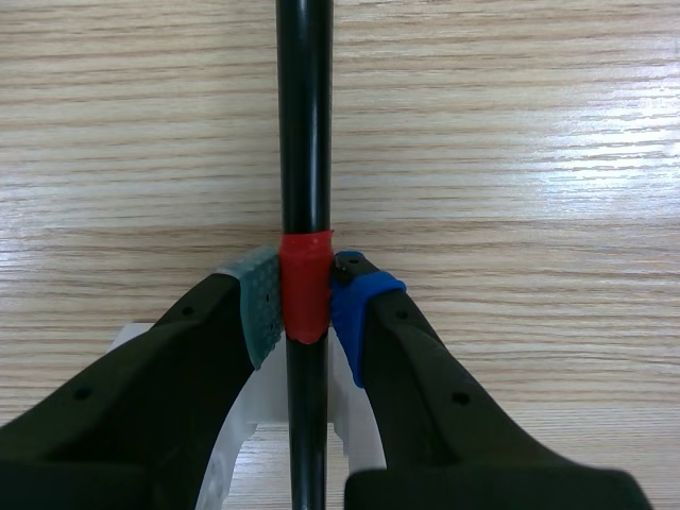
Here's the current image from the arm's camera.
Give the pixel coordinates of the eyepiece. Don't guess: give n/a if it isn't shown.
n/a

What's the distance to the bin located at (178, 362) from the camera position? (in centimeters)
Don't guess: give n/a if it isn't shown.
n/a

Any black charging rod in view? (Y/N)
Y

